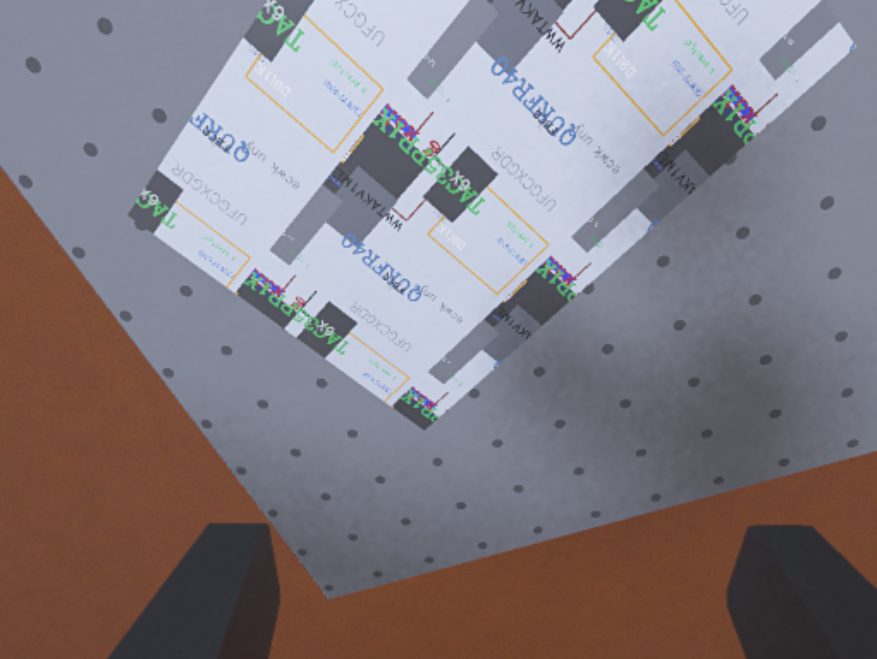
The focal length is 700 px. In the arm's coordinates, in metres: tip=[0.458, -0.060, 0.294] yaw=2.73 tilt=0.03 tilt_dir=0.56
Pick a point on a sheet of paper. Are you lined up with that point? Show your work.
Sheet of paper: pixel (477, 129)
Spot straight below the gripper: (471, 120)
Gap right in the image: about 0.003 m
Gap up in the image: about -0.004 m
Image right, in the arm's axes = (cos(yaw), sin(yaw)) = (cos(2.73), sin(2.73)) = (-0.916, 0.400)
Image up, in the arm's axes = (-sin(yaw), cos(yaw)) = (-0.400, -0.916)
Move = gap right * image right + gap up * image up = 0.003 * (-0.916, 0.400) + (-0.004) * (-0.400, -0.916) = (-0.001, 0.005) m
Goal = tip + move = (0.458, -0.060) + (-0.001, 0.005) = (0.457, -0.055) m
Distance to move = sqrt((-0.001)^2 + 0.005^2) = 0.005 m
Lined up (within 0.02 m)? 0.005 < 0.02, so yes
